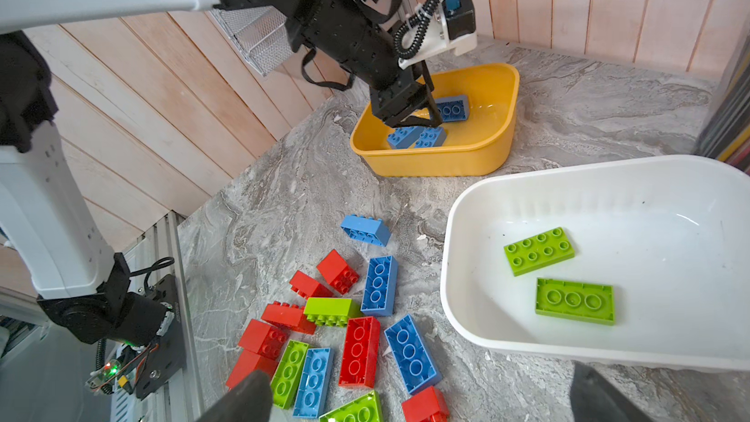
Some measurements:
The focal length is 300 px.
Which is positioned farther from the gripper's fingertips, the on-edge blue brick @ (377, 303) or the yellow container @ (474, 151)?
yellow container
Is the white container @ (678, 233) left or right of the fingertips from this viewpoint?
right
With the white container @ (678, 233) as the fixed target, is the yellow container @ (474, 151) moved down or up in the image?
down
